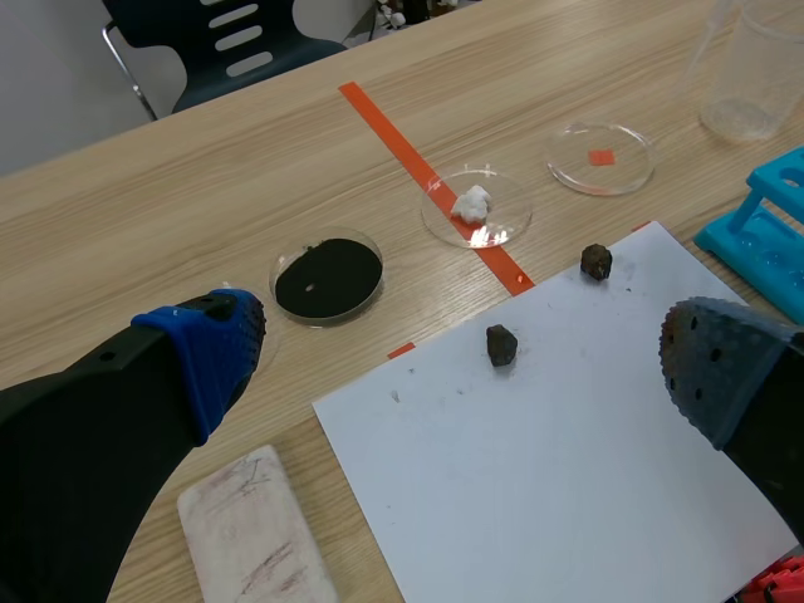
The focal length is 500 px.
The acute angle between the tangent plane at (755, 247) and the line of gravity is 86 deg.
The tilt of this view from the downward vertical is 34 deg.
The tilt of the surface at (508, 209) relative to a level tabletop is 0 deg.
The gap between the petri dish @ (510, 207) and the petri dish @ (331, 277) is 48 millimetres.
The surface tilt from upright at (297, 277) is 88 deg.
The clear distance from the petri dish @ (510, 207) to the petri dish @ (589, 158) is 34 millimetres.
